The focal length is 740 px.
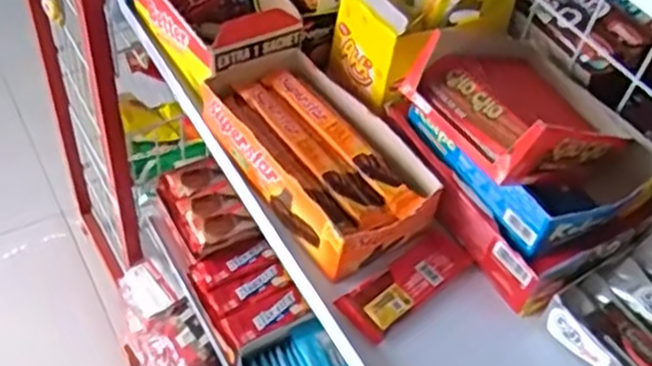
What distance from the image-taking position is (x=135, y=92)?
4.058 feet

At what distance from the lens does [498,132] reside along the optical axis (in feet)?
1.866

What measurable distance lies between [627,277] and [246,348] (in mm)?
502

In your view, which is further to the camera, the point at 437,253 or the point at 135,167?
the point at 135,167

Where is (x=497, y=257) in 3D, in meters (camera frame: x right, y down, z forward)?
(0.137, 0.060, 0.596)

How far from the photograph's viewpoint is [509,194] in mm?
581

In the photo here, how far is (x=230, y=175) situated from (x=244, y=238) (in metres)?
0.098

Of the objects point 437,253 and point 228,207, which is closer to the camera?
point 437,253

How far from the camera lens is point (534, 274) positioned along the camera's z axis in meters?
0.577

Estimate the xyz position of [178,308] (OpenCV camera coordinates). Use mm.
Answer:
(-234, 199, 1183)

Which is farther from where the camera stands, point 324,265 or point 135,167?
point 135,167

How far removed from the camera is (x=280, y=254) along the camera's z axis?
3.346ft

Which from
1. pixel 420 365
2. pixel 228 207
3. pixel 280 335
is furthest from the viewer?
pixel 228 207

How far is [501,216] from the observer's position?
59.6 centimetres

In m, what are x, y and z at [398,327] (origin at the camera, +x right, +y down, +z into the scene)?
(0.056, 0.112, 0.581)

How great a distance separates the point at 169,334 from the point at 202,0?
60.7 cm

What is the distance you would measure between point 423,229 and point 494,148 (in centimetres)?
10.8

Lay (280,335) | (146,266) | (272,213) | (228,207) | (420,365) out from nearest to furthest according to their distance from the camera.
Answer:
(420,365)
(272,213)
(280,335)
(228,207)
(146,266)

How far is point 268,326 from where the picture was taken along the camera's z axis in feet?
3.119

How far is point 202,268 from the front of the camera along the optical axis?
1002 millimetres

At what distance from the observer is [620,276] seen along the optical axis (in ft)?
1.961

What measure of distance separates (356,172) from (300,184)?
1.98 inches

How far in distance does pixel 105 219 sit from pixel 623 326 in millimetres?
1253
